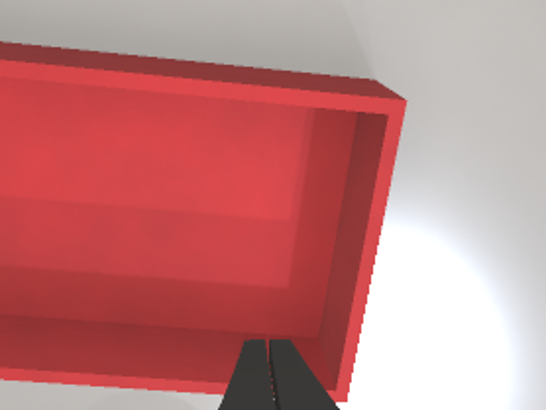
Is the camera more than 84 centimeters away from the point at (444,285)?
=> No.
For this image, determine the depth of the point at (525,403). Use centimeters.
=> About 38.7 centimeters.
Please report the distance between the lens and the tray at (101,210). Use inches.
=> About 12.6 inches.
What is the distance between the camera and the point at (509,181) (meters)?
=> About 0.342 meters.
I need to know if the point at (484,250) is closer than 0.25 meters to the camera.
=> No.
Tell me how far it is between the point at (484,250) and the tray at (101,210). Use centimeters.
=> About 18.9 centimeters.
